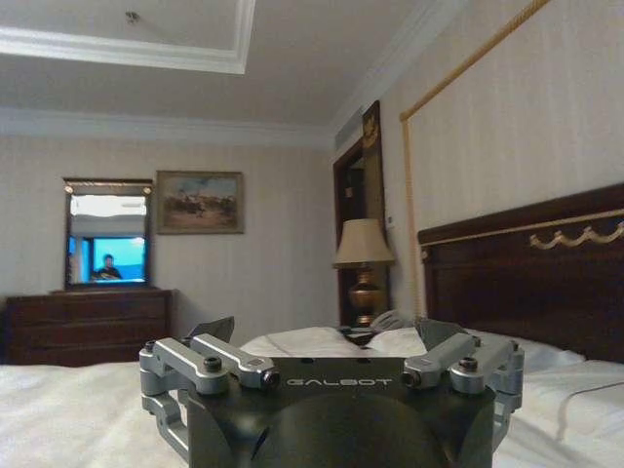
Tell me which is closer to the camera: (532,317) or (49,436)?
(49,436)

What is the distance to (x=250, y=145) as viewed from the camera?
12.648 ft

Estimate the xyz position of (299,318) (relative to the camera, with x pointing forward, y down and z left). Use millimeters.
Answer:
(3773, 801, 71)

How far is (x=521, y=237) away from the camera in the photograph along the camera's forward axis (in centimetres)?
150.2

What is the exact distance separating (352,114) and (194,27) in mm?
1523

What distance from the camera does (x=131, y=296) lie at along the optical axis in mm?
2974

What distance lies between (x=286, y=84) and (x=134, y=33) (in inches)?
45.21

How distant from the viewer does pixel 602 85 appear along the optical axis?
123.3 cm

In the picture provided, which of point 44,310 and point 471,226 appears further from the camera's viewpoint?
point 44,310

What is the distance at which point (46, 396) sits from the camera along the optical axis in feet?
3.689

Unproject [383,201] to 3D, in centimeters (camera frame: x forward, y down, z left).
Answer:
(282.8, -26.4, -56.6)

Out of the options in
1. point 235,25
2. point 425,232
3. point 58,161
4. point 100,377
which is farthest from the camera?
point 58,161

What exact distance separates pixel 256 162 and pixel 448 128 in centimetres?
220.7

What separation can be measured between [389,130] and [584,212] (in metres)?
1.676

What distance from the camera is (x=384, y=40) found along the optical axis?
101.96 inches

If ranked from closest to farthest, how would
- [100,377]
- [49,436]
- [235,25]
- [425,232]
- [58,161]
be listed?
[49,436]
[100,377]
[425,232]
[235,25]
[58,161]

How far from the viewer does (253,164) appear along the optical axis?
3.842 m

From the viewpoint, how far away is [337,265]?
2.626 meters

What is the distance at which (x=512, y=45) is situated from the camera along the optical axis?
1603 millimetres

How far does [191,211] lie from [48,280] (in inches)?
53.08

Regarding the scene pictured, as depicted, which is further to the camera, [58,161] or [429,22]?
[58,161]

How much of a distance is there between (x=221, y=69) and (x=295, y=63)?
0.550m

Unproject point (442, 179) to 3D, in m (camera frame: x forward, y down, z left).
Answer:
(2.102, -0.316, -0.744)
